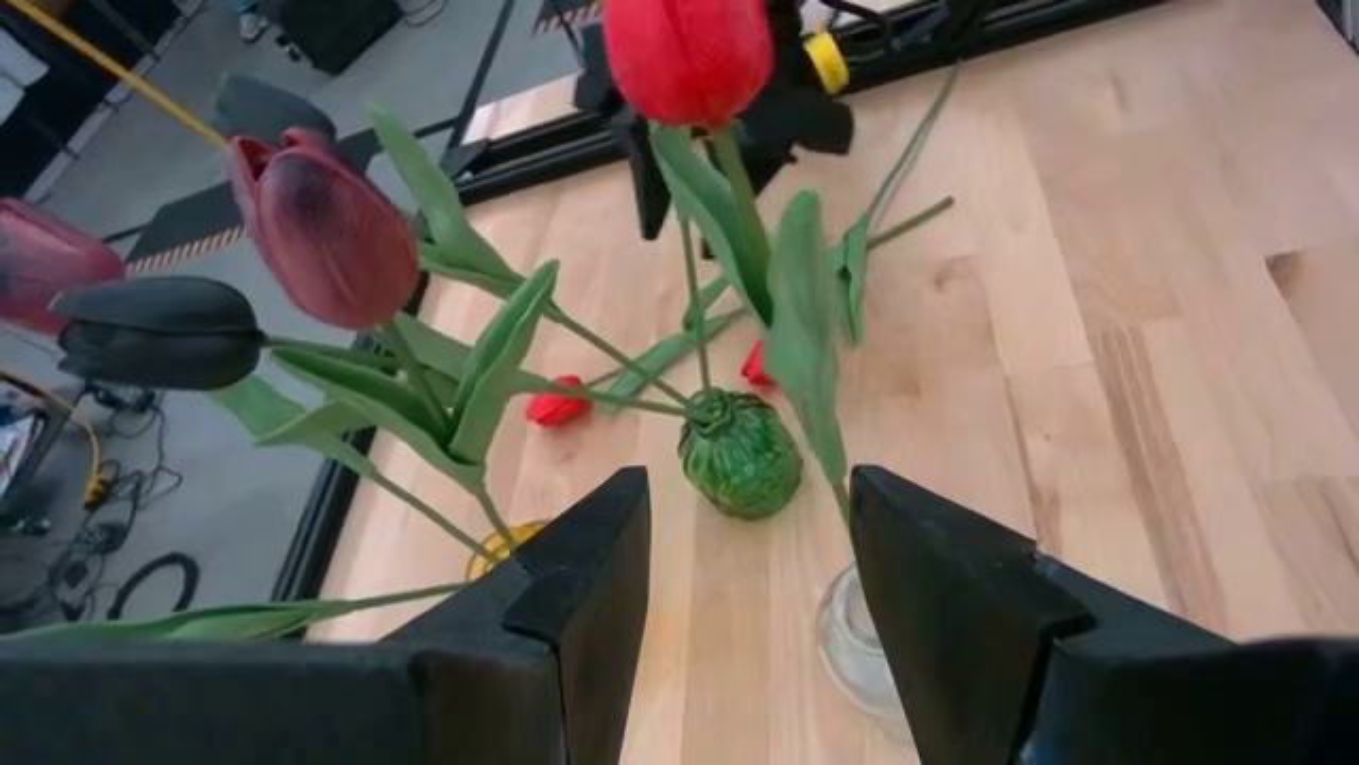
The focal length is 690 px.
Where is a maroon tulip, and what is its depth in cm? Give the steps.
Pixel: (325, 224)
Edge pixels: (270, 269), (363, 176)
Size in pixels = √((363 − 270)² + (269 − 176)²) = 132 px
Physical size ≈ 3.0 cm
Depth = focal length × physical size / size in pixels = 690 × 3.0 / 132 = 15.7 cm
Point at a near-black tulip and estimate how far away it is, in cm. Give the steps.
Pixel: (162, 332)
Edge pixels: (160, 277), (160, 389)
Size in pixels = 389 − 277 = 112 px
Physical size ≈ 3.2 cm
Depth = focal length × physical size / size in pixels = 690 × 3.2 / 112 = 19.7 cm
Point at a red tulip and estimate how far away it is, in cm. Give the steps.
Pixel: (689, 52)
Edge pixels: (608, 64), (773, 64)
Size in pixels = 773 − 608 = 165 px
Physical size ≈ 3.7 cm
Depth = focal length × physical size / size in pixels = 690 × 3.7 / 165 = 15.5 cm
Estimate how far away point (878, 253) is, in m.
0.49
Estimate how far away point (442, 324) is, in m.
0.64
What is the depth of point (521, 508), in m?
0.49
